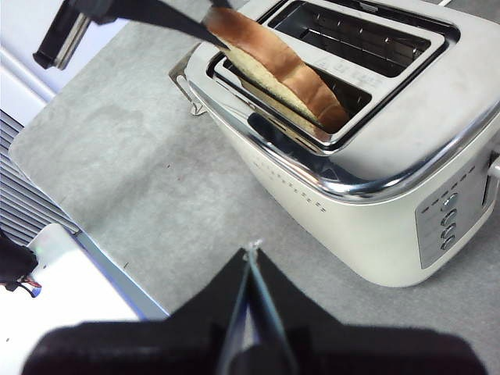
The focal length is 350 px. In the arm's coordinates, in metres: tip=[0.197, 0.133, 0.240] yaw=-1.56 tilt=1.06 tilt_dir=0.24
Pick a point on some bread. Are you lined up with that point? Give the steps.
Bread: at (273, 66)
Going straight down, the gripper lands at: (353, 369)
Error right in the picture ≈ 0.009 m, after correcting for the viewing angle (in raw pixels, the point is left of the landing spot)
Error up in the picture ≈ 0.119 m
Picture right, in the arm's axes = (cos(yaw), sin(yaw)) = (cos(-1.56), sin(-1.56)) = (0.011, -1.000)
Picture up, in the arm's axes = (-sin(yaw), cos(yaw)) = (1.000, 0.011)
Move = error right * picture right + error up * picture up = 0.009 * (0.011, -1.000) + 0.119 * (1.000, 0.011) = (0.119, -0.008) m
New position = tip + move = (0.197, 0.133) + (0.119, -0.008) = (0.316, 0.125) m
Distance to move = sqrt(0.119^2 + (-0.008)^2) = 0.119 m
Lined up (within 0.02 m)? 0.119 >= 0.02, so no
